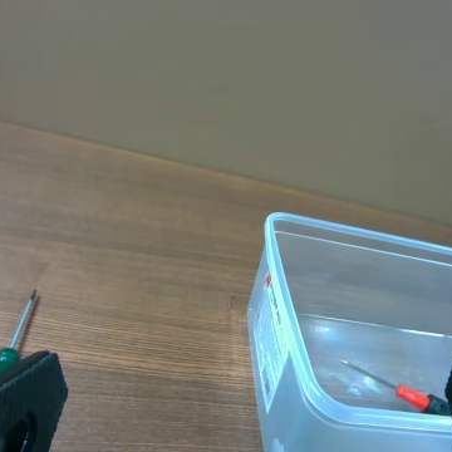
Prompt: Describe the move, relative to the hand, that would put the fingertips at the red-handled screwdriver at (427, 402). Report lengths in millimetres.
Response: 137 mm to the right, 201 mm down and 163 mm forward in the hand's frame.

Prompt: What's the spacing between the jaw tips and the container at (372, 299) in millimetres?
Response: Roughly 315 mm.

